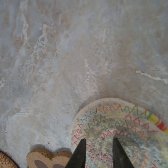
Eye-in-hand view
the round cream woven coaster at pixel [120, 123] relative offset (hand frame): right: 21 mm, then up: 19 mm, then forward: 5 mm
